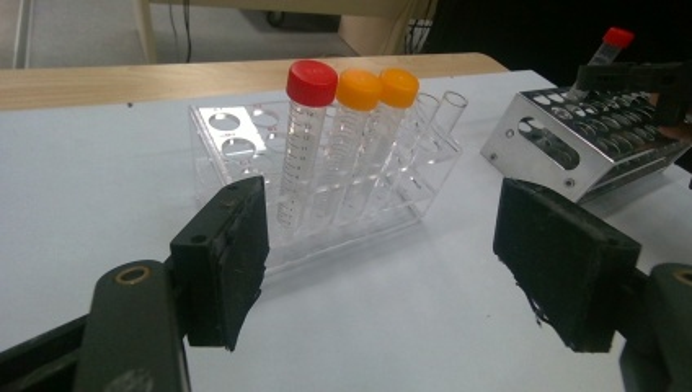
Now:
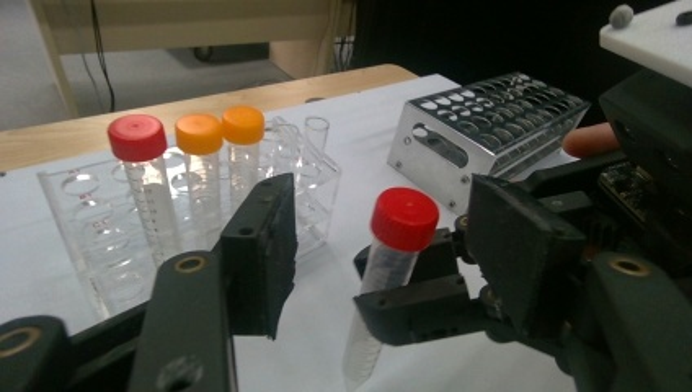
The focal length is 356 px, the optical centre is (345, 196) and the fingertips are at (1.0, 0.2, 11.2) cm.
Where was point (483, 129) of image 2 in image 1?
[600, 133]
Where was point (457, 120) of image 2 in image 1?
[572, 119]
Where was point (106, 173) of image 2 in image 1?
[246, 116]
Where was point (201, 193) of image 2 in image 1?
[335, 150]
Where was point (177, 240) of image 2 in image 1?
[308, 192]
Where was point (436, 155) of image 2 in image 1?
[540, 153]
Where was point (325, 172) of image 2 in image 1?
[445, 150]
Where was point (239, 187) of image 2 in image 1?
[366, 149]
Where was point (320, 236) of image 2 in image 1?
[418, 214]
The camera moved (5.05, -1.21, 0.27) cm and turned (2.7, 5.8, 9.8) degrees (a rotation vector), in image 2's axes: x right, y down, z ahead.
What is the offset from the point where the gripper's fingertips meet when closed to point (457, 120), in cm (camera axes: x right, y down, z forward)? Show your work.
Match in image 1: (572, 119)
Lens distortion: small
With the camera's turn undone = (572, 119) rotated by (-2.7, -5.8, -9.8) degrees = (509, 108)
Disparity in x = 509 − 457 = 52 px
Pixels from centre = 509 − 345 = 164 px
Depth = (focal length × move right − pixels from centre × move ahead) / disparity = (356 × 5.05 − 164 × 0.27) / 52 = (1797.8 − 44.28) / 52 = 1753.52 / 52 = 33.7 cm
Right of the camera = (x − centre x) × depth / focal length = (457 − 345) × 33.7 / 356 = 10.6 cm
Down from the camera = (y − centre y) × depth / focal length = (120 − 196) × 33.7 / 356 = -7.2 cm
From the fingertips = (right, down, depth) − fingertips = (10.6, -7.2, 33.7) − (1.0, 0.2, 11.2) = (9.6, -7.4, 22.5) cm
If I closed now, would that point be between the fingertips? no
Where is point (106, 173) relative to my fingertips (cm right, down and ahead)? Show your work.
Match in image 1: (246, 116)
Lens distortion: small
With the camera's turn undone = (246, 116) rotated by (-2.7, -5.8, -9.8) degrees = (196, 152)
Disparity in x = 196 − 106 = 90 px
Pixels from centre = 196 − 345 = -149 px
Depth = (focal length × move right − pixels from centre × move ahead) / disparity = (356 × 5.05 − (-149) × 0.27) / 90 = (1797.8 − (-40.23)) / 90 = 1838.03 / 90 = 20.4 cm
Right of the camera = (x − centre x) × depth / focal length = (106 − 345) × 20.4 / 356 = -13.7 cm
Down from the camera = (y − centre y) × depth / focal length = (173 − 196) × 20.4 / 356 = -1.3 cm
From the fingertips = (right, down, depth) − fingertips = (-13.7, -1.3, 20.4) − (1.0, 0.2, 11.2) = (-14.7, -1.5, 9.2) cm
If I closed now, would that point be between the fingertips? no
